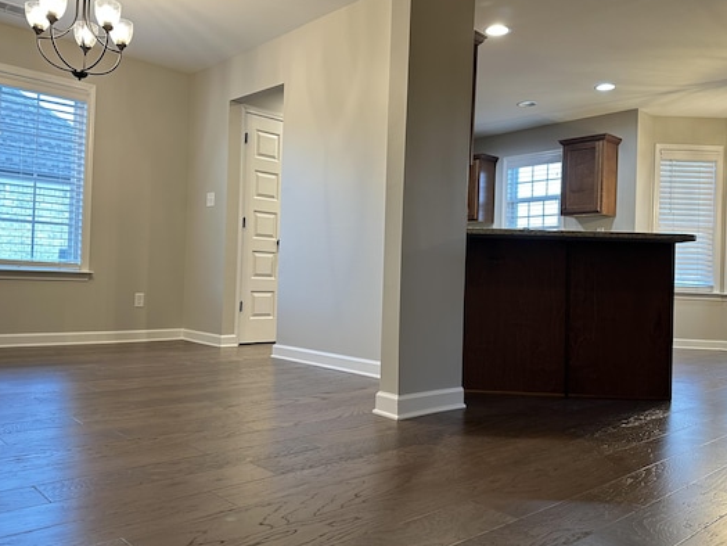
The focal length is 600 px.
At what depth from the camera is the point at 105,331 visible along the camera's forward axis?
201 inches

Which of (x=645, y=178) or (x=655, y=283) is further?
(x=645, y=178)

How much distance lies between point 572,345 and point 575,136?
3.76m

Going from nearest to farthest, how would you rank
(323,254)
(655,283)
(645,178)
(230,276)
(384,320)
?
(384,320) → (655,283) → (323,254) → (230,276) → (645,178)

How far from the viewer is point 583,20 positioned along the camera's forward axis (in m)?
4.00

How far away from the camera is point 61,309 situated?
15.9 ft

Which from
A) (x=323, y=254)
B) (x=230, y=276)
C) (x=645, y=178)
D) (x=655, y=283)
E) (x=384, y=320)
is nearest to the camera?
(x=384, y=320)

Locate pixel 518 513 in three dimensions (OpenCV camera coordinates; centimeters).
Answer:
(41, 64, 158)

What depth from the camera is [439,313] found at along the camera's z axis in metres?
2.77

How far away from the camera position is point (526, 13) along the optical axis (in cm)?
392

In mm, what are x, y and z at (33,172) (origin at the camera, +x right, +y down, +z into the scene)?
(-2593, -791, 4720)

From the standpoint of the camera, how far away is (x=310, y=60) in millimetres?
4297

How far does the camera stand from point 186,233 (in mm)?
5558

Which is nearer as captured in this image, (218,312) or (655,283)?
(655,283)

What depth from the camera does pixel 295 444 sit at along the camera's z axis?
2182 millimetres

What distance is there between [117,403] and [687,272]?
5.77 meters

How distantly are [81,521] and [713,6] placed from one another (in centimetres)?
431

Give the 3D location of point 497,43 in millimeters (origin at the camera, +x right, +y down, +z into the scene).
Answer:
(1016, -1734, 4473)

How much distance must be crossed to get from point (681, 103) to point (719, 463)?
4.71m

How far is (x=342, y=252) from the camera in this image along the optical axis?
398 cm

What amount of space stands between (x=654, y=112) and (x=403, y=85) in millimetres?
4556

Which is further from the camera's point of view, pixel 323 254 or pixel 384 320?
pixel 323 254

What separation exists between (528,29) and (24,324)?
440 centimetres
